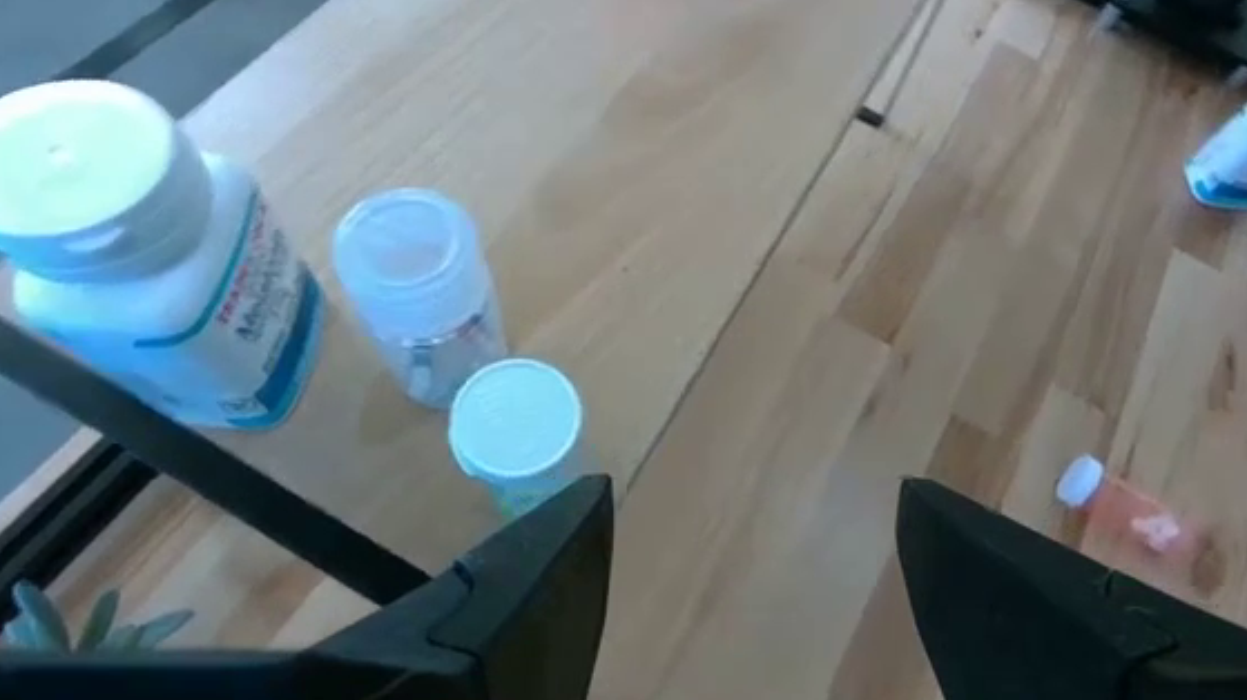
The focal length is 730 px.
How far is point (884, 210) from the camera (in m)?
0.449
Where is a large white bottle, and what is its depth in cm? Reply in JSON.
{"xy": [141, 259], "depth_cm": 14.2}
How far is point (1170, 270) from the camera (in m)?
0.455
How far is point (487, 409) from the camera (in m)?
0.147
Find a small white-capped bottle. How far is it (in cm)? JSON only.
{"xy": [514, 422], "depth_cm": 14.6}
